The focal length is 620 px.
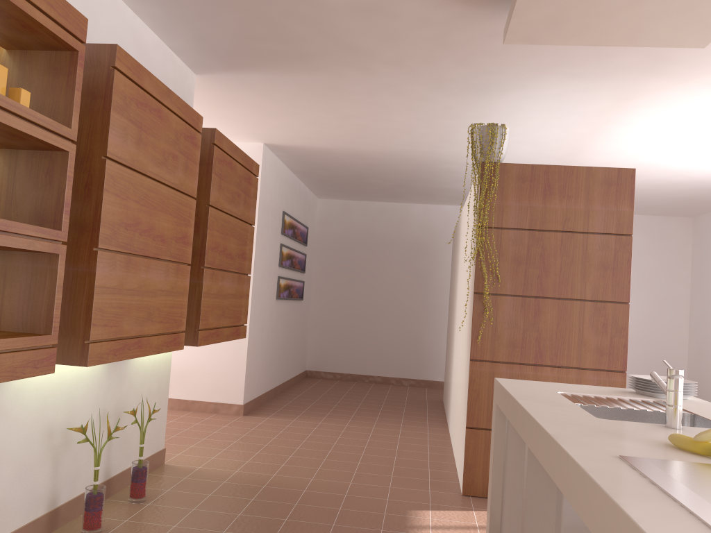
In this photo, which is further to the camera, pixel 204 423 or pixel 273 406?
pixel 273 406

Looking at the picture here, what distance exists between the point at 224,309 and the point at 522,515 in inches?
85.7

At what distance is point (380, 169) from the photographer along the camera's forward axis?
255 inches

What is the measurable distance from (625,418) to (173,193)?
2127 millimetres

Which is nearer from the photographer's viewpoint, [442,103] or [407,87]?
[407,87]

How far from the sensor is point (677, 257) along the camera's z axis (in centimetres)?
809

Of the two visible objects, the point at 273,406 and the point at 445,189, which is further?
the point at 445,189

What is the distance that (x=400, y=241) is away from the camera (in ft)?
27.9

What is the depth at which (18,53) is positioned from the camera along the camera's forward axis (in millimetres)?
2081

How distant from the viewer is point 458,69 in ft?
11.9

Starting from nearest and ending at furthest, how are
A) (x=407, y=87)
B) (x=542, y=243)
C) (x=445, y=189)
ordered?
(x=542, y=243) → (x=407, y=87) → (x=445, y=189)

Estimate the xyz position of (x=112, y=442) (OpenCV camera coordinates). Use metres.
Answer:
(-1.27, 0.92, 3.20)

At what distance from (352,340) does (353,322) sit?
25 centimetres

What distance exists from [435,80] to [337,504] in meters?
2.56

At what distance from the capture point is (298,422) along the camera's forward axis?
213 inches

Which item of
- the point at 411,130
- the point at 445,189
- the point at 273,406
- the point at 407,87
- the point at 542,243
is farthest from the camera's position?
the point at 445,189

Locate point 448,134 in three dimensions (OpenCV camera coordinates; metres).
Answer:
(0.76, -1.07, 5.00)

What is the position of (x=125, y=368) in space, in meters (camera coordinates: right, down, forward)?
(-1.23, 0.55, 3.30)

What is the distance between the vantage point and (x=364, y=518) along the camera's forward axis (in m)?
3.15

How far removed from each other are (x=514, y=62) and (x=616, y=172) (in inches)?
35.5

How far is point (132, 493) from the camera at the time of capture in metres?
3.13

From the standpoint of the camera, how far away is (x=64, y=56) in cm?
206

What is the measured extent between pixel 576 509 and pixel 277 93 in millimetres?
3577
